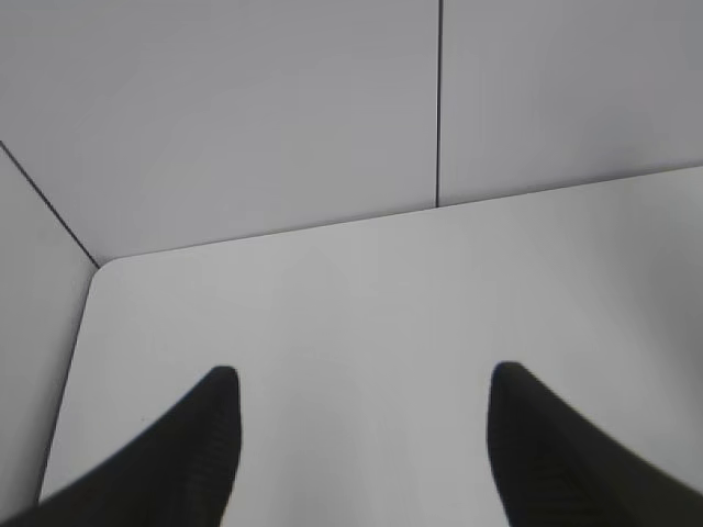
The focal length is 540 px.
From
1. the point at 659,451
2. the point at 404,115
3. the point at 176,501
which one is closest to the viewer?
the point at 176,501

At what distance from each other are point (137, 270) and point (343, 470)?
316mm

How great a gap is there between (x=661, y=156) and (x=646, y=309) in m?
0.188

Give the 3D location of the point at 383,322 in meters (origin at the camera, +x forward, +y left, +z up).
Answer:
(0.517, -0.031, -0.074)

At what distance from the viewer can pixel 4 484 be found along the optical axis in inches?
16.92

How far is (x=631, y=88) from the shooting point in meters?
0.512

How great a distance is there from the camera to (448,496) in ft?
1.359

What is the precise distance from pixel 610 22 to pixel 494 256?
23.0 centimetres

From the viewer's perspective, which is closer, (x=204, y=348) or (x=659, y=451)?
(x=659, y=451)

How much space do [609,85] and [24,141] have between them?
0.530 metres

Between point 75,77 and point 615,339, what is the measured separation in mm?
509

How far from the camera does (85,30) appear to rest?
41.3 cm

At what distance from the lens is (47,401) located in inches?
19.55

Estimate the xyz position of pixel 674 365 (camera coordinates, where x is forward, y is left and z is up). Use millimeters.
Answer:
(462, -274, -101)

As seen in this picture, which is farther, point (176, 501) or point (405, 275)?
point (405, 275)

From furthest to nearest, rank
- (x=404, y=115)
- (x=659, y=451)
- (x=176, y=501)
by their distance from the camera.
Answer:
(x=404, y=115), (x=659, y=451), (x=176, y=501)

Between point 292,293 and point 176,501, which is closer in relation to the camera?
point 176,501

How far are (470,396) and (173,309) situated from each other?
0.306 meters

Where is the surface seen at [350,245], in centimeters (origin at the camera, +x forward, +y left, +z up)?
(58.1, 0.1, 0.0)

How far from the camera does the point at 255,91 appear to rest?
468 mm

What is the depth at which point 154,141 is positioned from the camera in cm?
49.6

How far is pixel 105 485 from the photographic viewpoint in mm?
74

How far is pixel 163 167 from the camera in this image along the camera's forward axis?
52.0 centimetres
